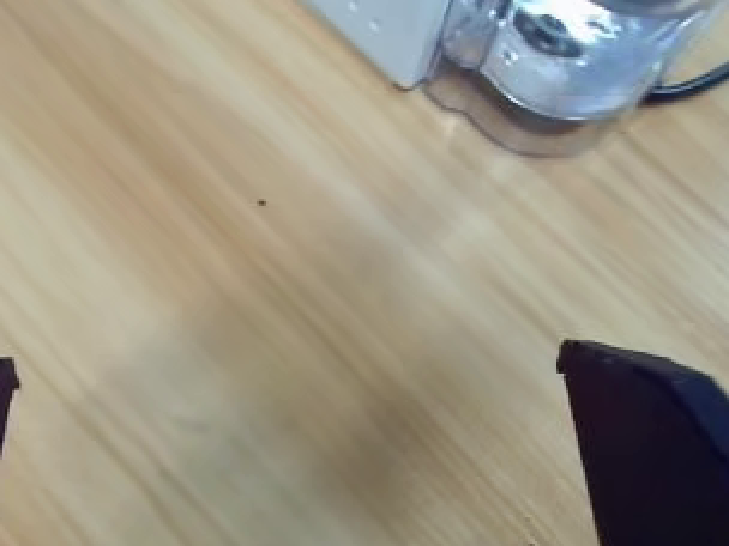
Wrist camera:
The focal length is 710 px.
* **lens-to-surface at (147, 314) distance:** 25.8 centimeters.
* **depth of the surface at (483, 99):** 29.1 centimeters.
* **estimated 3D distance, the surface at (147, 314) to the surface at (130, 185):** 5.4 centimeters.
